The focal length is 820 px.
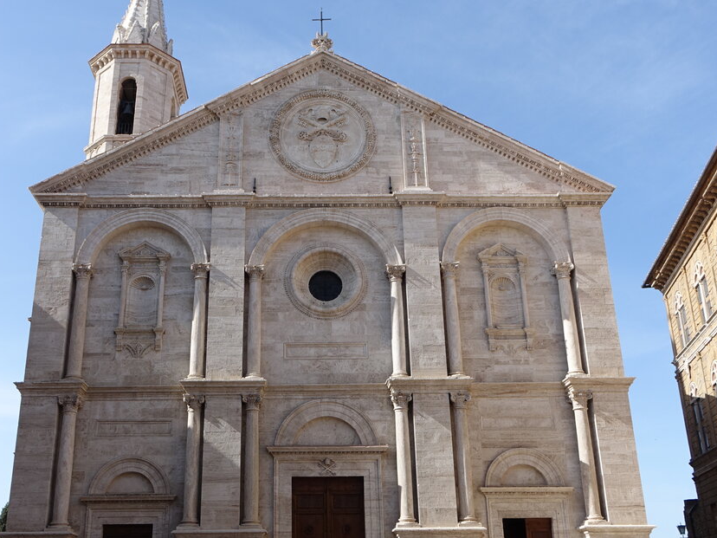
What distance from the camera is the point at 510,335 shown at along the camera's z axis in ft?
80.1

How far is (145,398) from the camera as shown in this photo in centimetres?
2297

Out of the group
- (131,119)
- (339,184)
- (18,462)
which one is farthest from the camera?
(131,119)

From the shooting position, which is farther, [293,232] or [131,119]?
[131,119]

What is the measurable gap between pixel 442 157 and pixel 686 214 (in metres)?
15.4

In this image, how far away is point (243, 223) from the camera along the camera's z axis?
25.1 meters

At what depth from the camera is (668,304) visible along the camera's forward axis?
42.6 metres

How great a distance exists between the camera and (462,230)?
25.5 metres

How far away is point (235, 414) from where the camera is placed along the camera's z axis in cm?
2250

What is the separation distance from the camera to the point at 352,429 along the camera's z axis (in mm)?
23152

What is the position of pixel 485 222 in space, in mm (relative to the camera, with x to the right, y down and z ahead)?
(3902, -1437, 25716)

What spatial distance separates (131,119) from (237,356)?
1428 cm

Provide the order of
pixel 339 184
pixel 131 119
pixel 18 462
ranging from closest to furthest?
pixel 18 462 < pixel 339 184 < pixel 131 119

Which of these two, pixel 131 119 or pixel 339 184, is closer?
pixel 339 184

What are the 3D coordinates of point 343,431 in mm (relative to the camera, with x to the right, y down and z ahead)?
(-432, 4582, 23183)

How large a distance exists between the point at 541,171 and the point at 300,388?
34.0 feet

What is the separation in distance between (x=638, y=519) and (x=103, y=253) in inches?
674

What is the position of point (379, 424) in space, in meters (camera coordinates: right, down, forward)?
(0.59, 4.39, 23.15)

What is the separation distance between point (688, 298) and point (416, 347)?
20645 millimetres

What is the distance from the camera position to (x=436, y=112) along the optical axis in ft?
88.4

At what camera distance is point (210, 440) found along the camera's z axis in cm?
2222

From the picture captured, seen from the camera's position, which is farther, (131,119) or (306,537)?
(131,119)

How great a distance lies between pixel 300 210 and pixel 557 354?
8.85 metres
